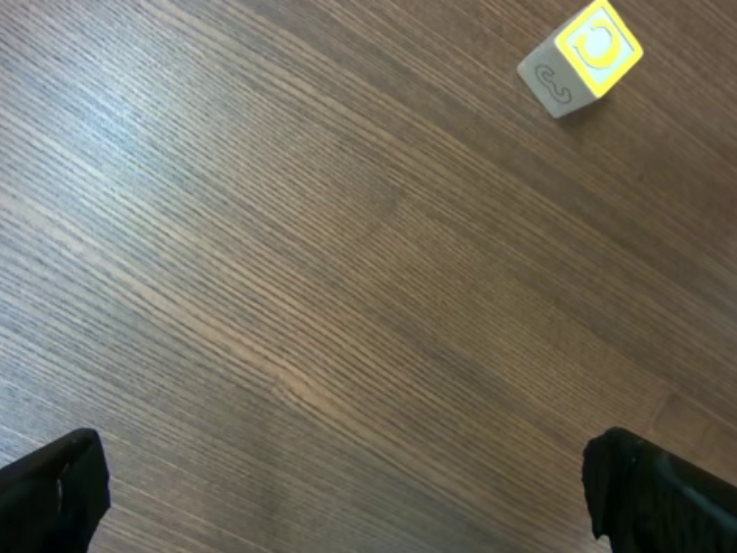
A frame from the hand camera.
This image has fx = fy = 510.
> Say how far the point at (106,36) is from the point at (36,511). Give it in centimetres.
about 18.3cm
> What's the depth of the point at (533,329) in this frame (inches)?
about 9.1in
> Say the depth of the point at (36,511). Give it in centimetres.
about 7.5cm
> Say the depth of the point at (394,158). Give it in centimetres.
about 21.7cm
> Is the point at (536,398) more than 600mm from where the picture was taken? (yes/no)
no
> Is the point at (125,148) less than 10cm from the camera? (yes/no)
no
